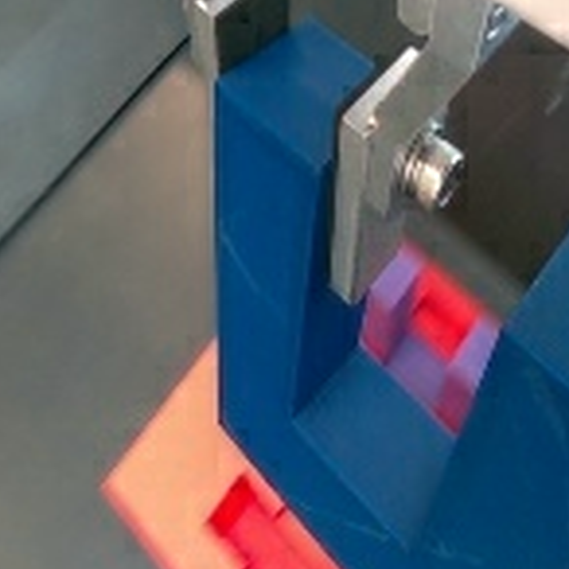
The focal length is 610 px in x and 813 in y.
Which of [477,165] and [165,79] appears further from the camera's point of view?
[165,79]

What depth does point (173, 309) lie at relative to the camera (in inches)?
19.34

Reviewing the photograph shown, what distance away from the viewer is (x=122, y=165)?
549 millimetres

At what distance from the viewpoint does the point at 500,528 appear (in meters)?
0.119

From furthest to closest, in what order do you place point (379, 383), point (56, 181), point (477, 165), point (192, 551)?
point (56, 181), point (477, 165), point (192, 551), point (379, 383)

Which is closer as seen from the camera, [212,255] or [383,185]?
[383,185]

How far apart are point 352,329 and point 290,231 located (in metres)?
0.042

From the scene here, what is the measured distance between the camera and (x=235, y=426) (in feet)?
0.606

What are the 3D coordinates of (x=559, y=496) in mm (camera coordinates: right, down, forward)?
(48, 28, 105)

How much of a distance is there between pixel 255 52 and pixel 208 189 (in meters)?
0.404

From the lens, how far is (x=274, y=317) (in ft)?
0.483

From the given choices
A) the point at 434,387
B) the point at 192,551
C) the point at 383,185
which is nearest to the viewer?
the point at 383,185

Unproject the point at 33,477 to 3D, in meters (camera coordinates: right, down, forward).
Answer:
(-0.190, 0.109, 0.447)

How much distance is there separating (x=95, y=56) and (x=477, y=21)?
0.516m

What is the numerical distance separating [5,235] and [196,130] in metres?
0.182

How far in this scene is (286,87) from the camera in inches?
5.06

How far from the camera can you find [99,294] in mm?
501

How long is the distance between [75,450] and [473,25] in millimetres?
420

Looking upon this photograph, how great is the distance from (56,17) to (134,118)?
0.299ft

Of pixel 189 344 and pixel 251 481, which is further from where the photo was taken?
pixel 189 344

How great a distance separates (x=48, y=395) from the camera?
47.0 cm

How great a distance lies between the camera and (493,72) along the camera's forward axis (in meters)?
0.414

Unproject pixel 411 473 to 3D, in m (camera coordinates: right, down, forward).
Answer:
(0.033, 0.037, 0.156)
